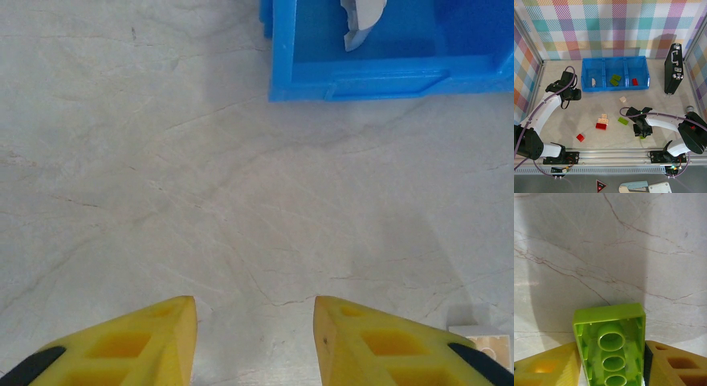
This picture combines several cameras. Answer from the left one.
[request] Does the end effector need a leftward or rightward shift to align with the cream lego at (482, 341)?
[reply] Right
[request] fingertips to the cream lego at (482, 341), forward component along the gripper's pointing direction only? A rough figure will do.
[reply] Around 9 cm
